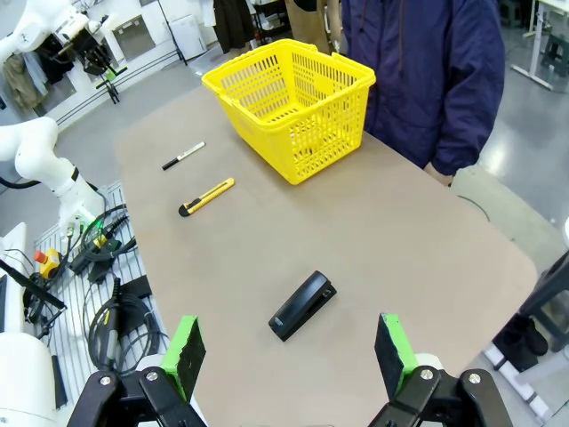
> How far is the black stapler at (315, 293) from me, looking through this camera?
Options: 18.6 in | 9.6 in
18.6 in
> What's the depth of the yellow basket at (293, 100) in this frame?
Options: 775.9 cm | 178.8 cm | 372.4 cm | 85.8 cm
85.8 cm
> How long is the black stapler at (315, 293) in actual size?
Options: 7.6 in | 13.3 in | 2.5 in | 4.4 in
4.4 in
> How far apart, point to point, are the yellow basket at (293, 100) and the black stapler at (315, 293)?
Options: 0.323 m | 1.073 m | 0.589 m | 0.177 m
0.589 m
